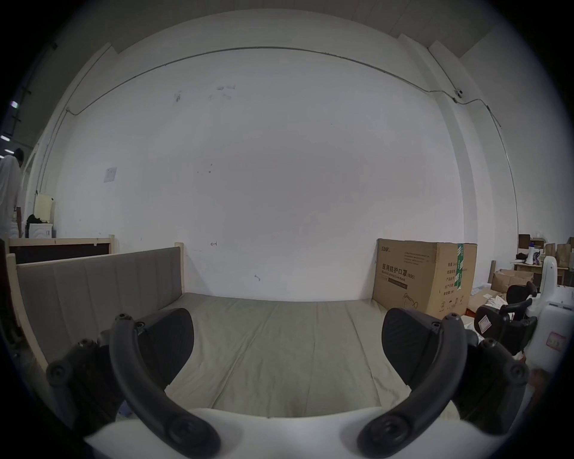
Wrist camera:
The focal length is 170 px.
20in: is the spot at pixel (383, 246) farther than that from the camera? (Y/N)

Y

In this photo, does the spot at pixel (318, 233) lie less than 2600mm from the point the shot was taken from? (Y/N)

Y

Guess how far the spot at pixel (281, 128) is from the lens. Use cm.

about 121.8cm

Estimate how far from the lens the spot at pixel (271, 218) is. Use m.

about 1.201m

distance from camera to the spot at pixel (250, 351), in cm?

about 57.1cm

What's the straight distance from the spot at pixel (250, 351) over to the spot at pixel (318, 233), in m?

about 0.883m

